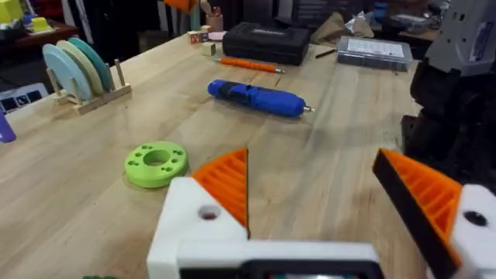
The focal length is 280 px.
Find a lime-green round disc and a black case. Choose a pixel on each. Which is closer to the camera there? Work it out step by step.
Lime-green round disc: at (156, 163), depth ~ 43.2 cm
Black case: at (271, 45), depth ~ 76.3 cm
Compare the depths: 43.2 < 76.3
Answer: lime-green round disc
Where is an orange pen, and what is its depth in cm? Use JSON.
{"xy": [235, 62], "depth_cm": 75.8}
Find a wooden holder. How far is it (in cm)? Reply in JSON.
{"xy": [83, 107], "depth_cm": 54.2}
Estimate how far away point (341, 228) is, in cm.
34.8
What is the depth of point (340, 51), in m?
0.798
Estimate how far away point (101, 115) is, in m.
0.545
